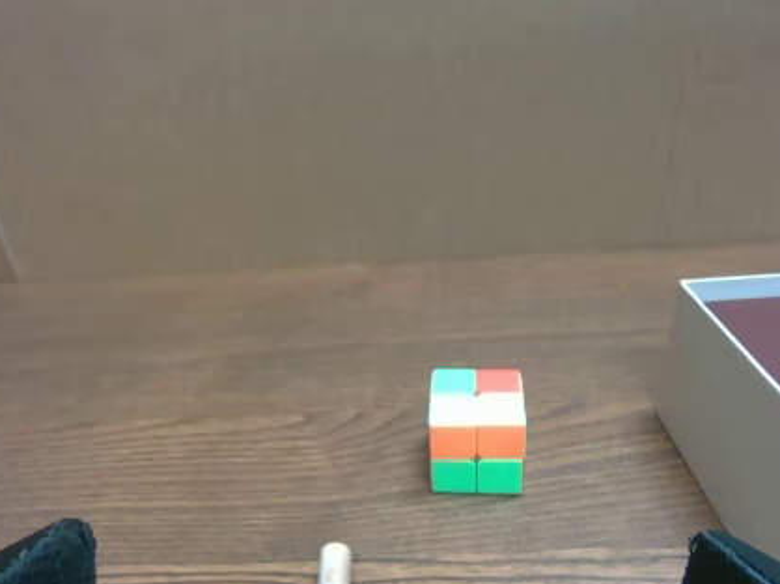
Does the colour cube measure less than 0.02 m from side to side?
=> no
